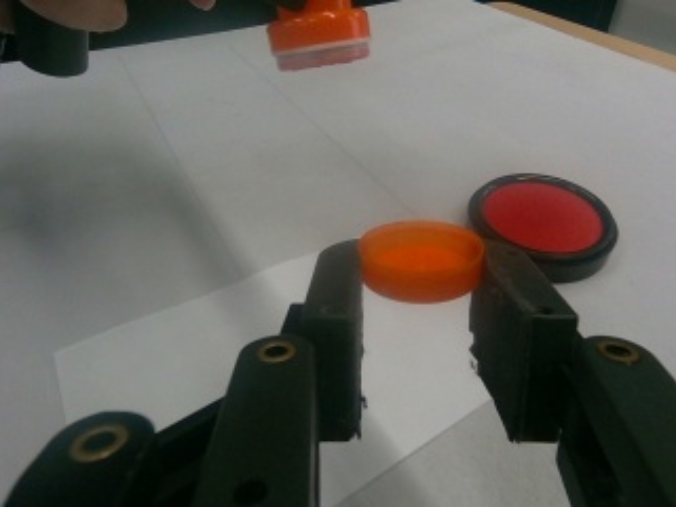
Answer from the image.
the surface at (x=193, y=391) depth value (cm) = 16.7
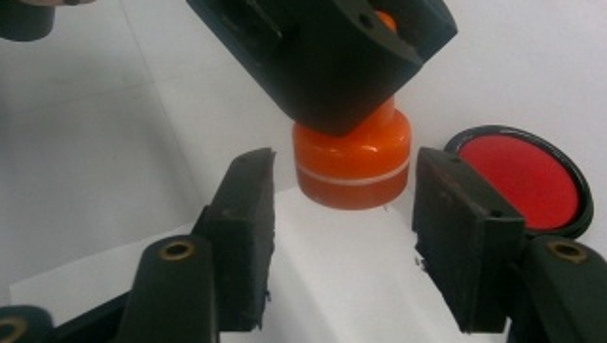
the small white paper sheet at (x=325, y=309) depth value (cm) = 15.5
